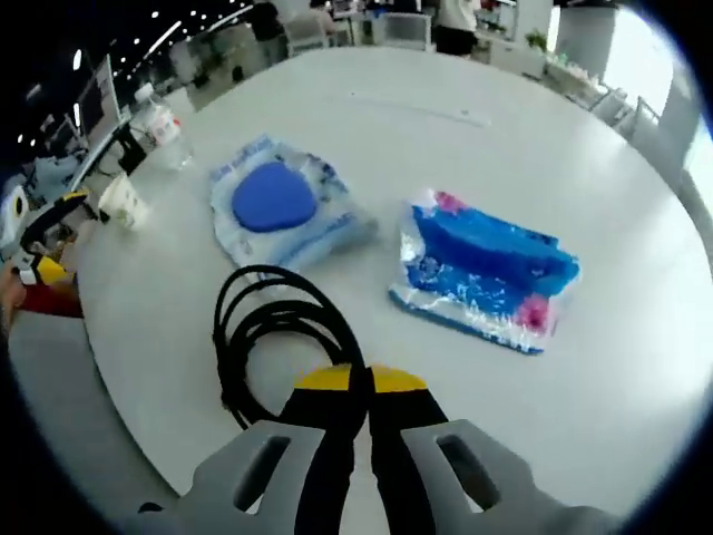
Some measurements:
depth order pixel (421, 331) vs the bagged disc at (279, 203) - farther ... the bagged disc at (279, 203)
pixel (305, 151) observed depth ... 26cm
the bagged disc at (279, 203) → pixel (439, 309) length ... 16cm
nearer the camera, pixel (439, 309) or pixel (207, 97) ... pixel (439, 309)
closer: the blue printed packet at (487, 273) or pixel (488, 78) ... the blue printed packet at (487, 273)
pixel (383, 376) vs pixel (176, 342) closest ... pixel (383, 376)
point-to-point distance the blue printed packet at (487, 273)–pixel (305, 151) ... 24cm
